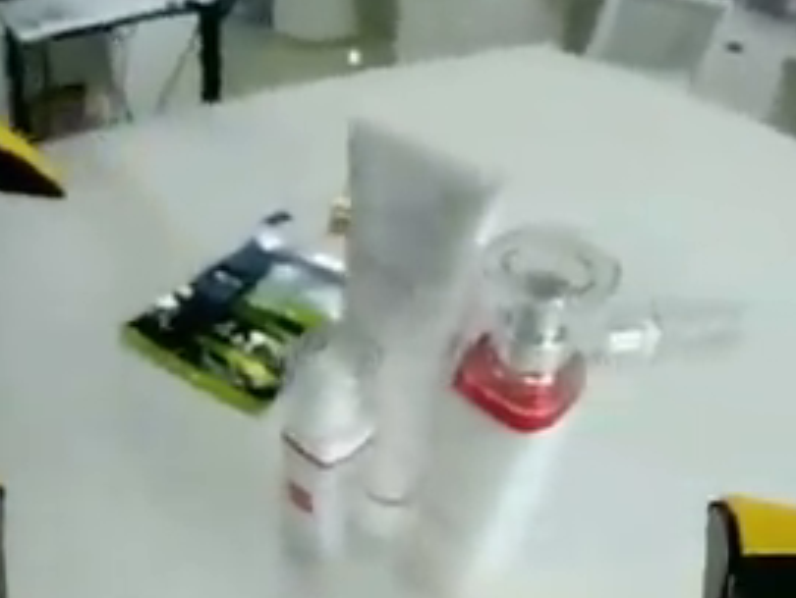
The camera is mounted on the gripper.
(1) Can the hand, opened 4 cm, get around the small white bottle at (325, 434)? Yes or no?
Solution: yes
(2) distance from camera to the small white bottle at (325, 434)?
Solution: It's about 21 cm away.
